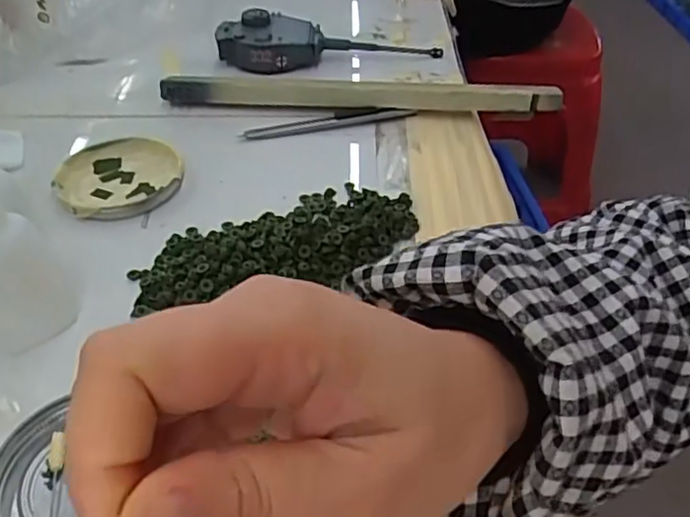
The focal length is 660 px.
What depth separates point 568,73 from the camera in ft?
4.353

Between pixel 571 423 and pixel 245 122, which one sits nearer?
pixel 571 423

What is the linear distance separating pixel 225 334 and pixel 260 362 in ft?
0.035

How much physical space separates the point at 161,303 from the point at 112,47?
0.344 meters

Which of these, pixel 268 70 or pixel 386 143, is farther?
pixel 268 70

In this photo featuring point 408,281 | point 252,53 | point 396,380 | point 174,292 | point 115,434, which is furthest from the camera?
point 252,53

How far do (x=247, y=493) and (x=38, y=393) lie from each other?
0.670 ft

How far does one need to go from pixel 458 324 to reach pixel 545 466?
0.049m

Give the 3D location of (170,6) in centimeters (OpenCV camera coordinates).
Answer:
(-16.5, -23.9, 62.5)

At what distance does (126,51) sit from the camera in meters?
0.602

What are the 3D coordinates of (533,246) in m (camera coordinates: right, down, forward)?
(0.069, -0.005, 0.241)

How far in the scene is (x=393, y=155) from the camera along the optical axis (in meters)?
0.457

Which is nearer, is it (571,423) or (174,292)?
(571,423)

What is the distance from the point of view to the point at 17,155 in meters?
0.452

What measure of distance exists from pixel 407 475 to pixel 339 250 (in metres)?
0.222

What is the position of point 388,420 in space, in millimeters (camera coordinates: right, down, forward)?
(10, 38, 153)

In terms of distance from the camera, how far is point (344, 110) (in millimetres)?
488

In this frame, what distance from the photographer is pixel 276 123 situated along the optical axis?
48.3cm

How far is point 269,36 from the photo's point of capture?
0.538 meters

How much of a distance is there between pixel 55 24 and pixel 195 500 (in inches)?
21.50

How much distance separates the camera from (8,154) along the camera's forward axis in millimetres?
449

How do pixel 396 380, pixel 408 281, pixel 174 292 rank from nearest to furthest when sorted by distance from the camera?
pixel 396 380, pixel 408 281, pixel 174 292

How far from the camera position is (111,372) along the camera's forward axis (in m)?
0.128
